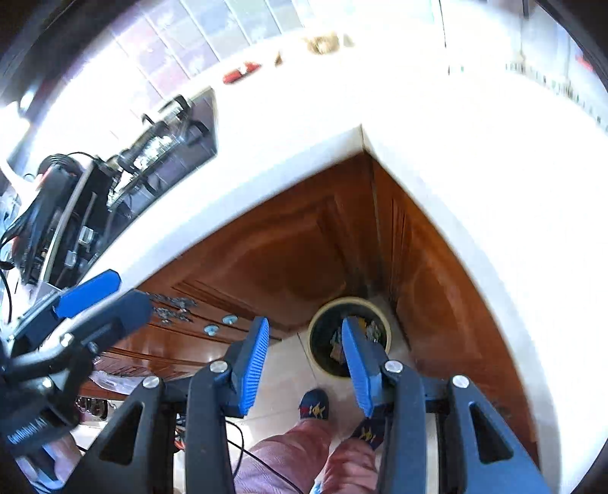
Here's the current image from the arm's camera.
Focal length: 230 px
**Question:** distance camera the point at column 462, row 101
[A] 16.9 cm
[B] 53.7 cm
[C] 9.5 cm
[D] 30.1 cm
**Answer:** [A]

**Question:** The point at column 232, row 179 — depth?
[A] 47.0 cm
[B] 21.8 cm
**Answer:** [B]

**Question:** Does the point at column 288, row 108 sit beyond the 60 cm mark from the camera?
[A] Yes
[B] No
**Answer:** [B]

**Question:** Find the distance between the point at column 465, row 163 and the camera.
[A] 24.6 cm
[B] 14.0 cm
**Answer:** [B]

